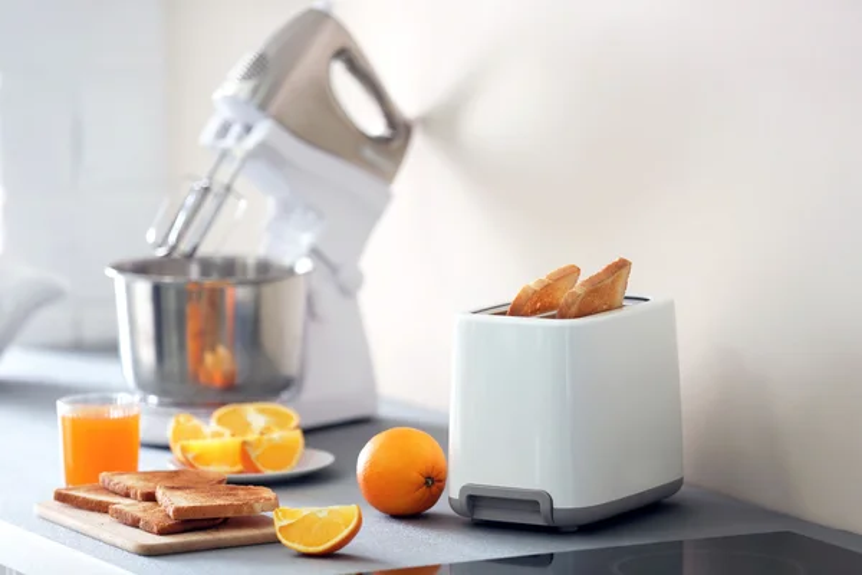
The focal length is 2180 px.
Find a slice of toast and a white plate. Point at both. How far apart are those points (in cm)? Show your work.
Slice of toast: at (157, 479), depth ≈ 190.0 cm
White plate: at (299, 470), depth ≈ 201.7 cm
Difference across the image ≈ 11.7 cm
Depth difference = 201.7 − 190.0 = 11.7 cm
Straight-line distance = √(difference across the image² + depth difference²) = √(11.7² + 11.7²) = 16.5 cm
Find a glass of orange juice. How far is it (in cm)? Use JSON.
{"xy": [98, 434], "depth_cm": 199.0}
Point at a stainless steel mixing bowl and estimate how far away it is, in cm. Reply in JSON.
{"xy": [210, 328], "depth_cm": 215.4}
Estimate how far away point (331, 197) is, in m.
2.292
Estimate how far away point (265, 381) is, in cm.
219.8
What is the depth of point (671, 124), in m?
2.019
